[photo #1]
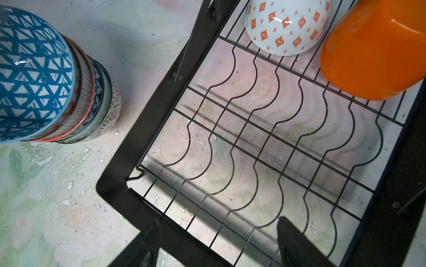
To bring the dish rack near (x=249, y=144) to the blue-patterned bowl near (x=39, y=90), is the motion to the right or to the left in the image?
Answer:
left
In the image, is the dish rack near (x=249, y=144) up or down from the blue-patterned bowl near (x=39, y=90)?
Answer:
down
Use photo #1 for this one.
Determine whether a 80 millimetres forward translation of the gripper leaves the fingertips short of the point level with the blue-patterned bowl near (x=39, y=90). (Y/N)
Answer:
Y
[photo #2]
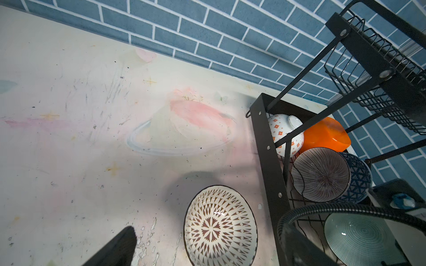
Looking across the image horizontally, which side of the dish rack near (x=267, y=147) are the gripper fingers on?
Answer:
left
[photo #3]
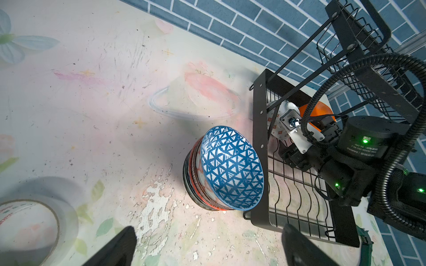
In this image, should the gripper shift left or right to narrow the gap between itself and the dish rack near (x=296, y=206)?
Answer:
right
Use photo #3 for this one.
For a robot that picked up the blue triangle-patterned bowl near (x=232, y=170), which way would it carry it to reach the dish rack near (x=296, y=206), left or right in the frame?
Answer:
right
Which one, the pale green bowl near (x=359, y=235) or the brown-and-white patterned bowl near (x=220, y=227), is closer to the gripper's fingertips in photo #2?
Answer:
brown-and-white patterned bowl
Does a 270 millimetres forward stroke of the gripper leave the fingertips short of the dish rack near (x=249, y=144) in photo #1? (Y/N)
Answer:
N
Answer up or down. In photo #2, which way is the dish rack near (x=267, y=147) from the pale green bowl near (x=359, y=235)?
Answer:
up
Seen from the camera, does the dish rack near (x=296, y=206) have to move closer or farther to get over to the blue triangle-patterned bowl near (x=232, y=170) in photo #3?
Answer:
closer
